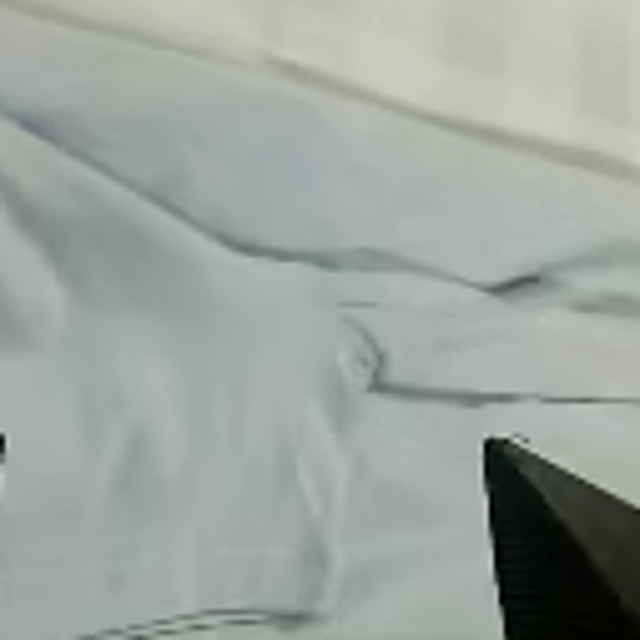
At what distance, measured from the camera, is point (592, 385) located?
47.0 cm

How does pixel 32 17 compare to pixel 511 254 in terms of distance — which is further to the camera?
pixel 511 254

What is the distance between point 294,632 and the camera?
1.221 ft

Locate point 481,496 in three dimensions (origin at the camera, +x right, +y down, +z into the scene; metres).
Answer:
(0.056, 0.062, 0.428)

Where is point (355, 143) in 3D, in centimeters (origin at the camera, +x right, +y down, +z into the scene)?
(1.1, -5.7, 39.4)

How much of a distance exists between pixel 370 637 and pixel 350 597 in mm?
16

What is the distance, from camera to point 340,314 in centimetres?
38.7

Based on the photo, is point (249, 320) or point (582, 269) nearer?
point (249, 320)

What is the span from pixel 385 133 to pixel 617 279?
0.436ft

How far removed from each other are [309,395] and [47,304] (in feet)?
0.31

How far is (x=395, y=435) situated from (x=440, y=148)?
10.0 centimetres

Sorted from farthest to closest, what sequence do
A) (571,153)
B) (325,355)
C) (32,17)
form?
(571,153) > (325,355) > (32,17)

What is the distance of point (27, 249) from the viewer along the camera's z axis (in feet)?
1.04

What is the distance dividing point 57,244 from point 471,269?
162 millimetres

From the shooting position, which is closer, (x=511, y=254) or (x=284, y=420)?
(x=284, y=420)

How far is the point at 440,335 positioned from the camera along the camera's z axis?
0.42 metres

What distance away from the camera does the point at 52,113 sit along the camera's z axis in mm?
322

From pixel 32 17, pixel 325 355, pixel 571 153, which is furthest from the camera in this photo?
pixel 571 153

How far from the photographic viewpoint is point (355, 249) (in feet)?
1.29

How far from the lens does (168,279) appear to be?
344 mm

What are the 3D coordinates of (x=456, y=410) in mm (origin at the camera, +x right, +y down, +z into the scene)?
(47, 31, 420)

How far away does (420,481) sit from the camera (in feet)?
1.34

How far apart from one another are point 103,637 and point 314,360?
106mm
